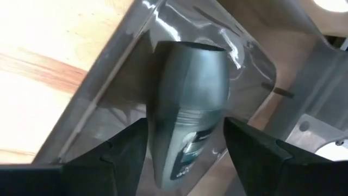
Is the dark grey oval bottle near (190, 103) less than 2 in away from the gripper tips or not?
Yes
